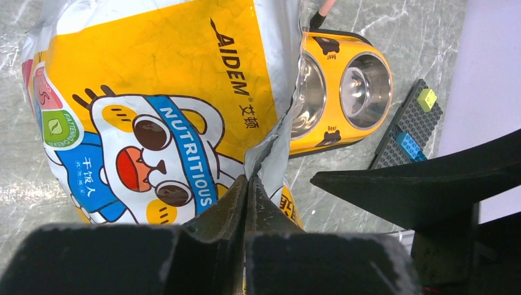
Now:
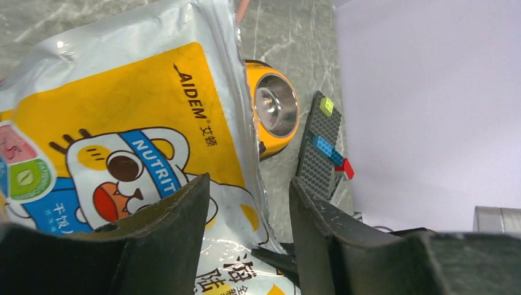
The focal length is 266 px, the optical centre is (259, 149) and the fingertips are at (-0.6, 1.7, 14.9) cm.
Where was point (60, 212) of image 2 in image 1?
[87, 167]
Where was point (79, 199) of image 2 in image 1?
[104, 158]
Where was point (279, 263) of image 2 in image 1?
out of view
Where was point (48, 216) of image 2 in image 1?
[78, 168]
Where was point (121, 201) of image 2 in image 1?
[143, 171]
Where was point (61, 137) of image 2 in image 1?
[84, 91]
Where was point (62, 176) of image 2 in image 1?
[89, 131]
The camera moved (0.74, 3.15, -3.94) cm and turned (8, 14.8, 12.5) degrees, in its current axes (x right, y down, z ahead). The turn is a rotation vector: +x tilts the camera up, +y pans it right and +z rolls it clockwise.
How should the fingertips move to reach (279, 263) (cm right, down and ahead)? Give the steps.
Same point in image 1: out of view, so can't triangulate
Estimated depth: about 20.8 cm
Right of the camera = (x - centre x) * depth / focal length = (279 - 259) * 20.8 / 266 = 1.6 cm
Down from the camera = (y - centre y) * depth / focal length = (263 - 149) * 20.8 / 266 = 8.9 cm
From the fingertips = (right, down, depth) - fingertips = (1.6, 8.9, 20.8) - (-0.6, 1.7, 14.9) = (2.2, 7.2, 5.9) cm
Between the fingers? no
